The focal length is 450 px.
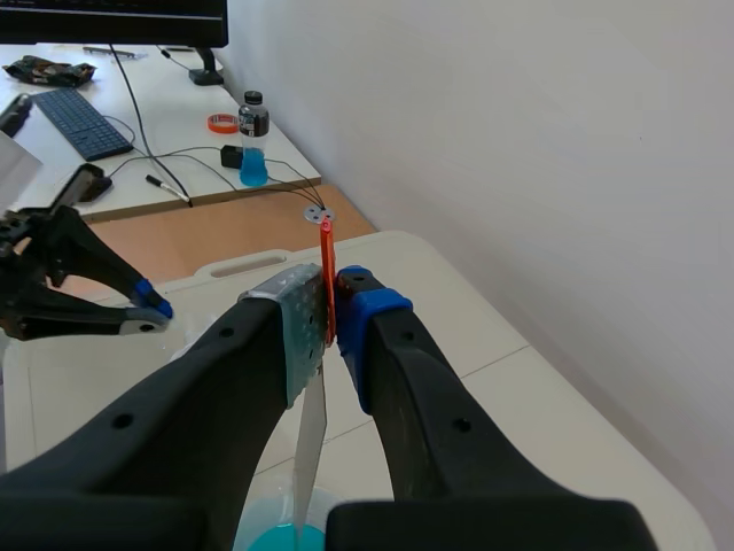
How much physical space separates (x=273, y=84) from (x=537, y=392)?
3.935 ft

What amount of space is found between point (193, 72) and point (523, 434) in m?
1.551

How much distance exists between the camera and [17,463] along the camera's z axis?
1.243 ft

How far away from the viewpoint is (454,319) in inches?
23.59

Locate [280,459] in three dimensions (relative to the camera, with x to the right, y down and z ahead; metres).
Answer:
(-0.088, 0.177, 0.422)

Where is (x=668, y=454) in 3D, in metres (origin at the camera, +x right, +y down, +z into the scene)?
(0.416, 0.256, 0.625)

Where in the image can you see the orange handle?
(328,270)

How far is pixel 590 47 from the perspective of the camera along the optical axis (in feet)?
1.885

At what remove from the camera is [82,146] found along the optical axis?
1.104 m

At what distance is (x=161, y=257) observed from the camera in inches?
35.19

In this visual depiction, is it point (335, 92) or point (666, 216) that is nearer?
point (666, 216)

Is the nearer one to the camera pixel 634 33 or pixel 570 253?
pixel 634 33

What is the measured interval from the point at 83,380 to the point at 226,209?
2.154ft

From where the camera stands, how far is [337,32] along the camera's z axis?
101.7cm

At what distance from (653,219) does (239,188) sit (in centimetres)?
87.4

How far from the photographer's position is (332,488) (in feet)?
1.353

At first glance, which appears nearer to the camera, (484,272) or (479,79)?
(479,79)

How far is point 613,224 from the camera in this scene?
0.610 m
